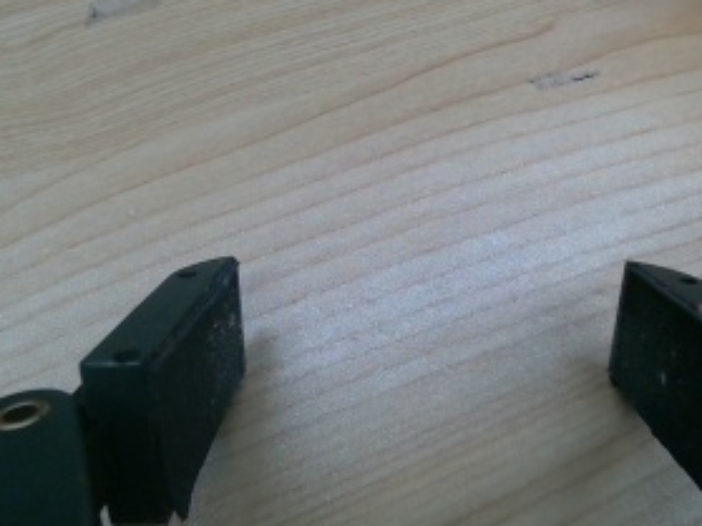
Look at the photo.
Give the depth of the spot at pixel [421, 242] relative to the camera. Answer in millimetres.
Approx. 119 millimetres

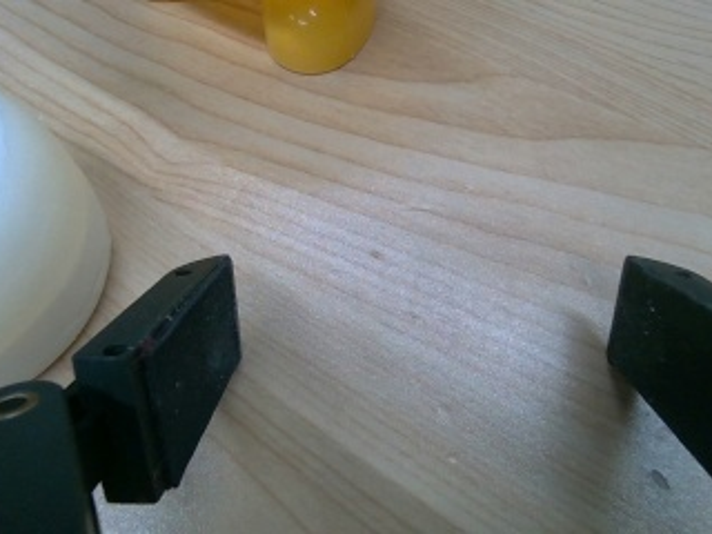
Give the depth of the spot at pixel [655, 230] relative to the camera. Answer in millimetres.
Approx. 112 millimetres

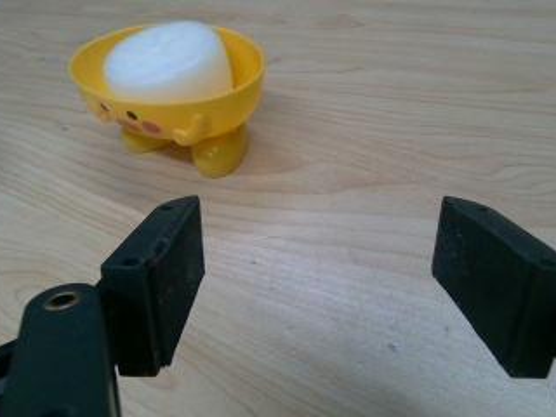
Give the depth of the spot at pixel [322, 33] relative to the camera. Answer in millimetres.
Approx. 305 millimetres

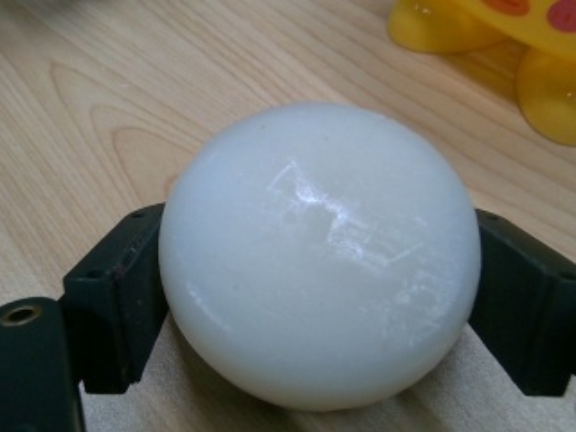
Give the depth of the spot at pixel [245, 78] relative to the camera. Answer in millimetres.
Approx. 144 millimetres

